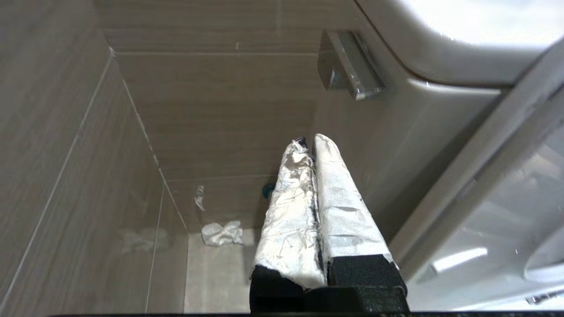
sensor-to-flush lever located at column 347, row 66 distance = 8.6 inches
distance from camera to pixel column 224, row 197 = 27.5 inches
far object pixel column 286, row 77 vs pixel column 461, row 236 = pixel column 286, row 77
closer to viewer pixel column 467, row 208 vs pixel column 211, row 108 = pixel column 467, row 208
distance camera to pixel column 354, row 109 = 10.1 inches
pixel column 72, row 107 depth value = 12.6 inches
